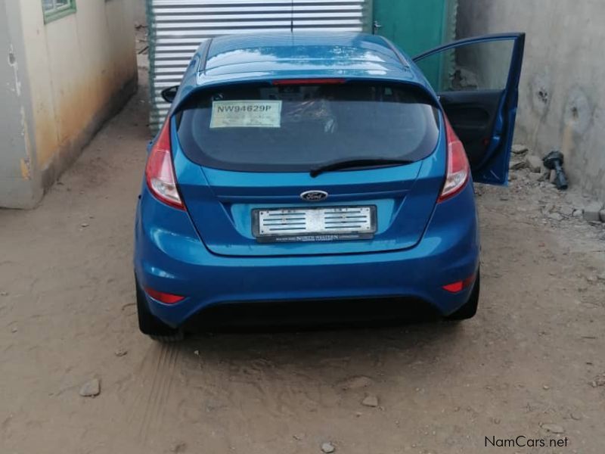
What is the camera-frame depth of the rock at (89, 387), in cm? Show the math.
Opposite edges: (79, 391), (100, 391)
Actual size across the line of sight ≈ 11.1 cm
Size in pixels = 100 − 79 = 21 px
Focal length ≈ 700 px
Depth = focal length × actual size ÷ size in pixels = 700 × 11.1 ÷ 21 = 370.0 cm
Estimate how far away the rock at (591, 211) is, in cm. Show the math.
Opposite edges: (582, 210), (603, 210)
Actual size across the line of sight ≈ 16.8 cm
Size in pixels = 603 − 582 = 21 px
Depth = focal length × actual size ÷ size in pixels = 700 × 16.8 ÷ 21 = 560.0 cm
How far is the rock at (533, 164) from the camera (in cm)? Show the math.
Opposite edges: (534, 155), (534, 172)
Actual size across the line of sight ≈ 17.2 cm
Size in pixels = 172 − 155 = 17 px
Depth = focal length × actual size ÷ size in pixels = 700 × 17.2 ÷ 17 = 708.2 cm
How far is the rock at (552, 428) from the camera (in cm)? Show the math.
Opposite edges: (541, 427), (564, 430)
Actual size across the line of sight ≈ 11.0 cm
Size in pixels = √((564 − 541)² + (430 − 427)²) = 23 px
Depth = focal length × actual size ÷ size in pixels = 700 × 11.0 ÷ 23 = 334.8 cm
